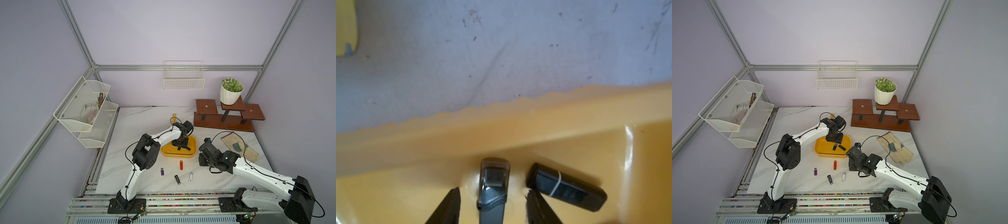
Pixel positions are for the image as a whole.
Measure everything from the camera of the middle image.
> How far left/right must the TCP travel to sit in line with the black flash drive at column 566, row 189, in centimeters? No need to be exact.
5 cm to the right
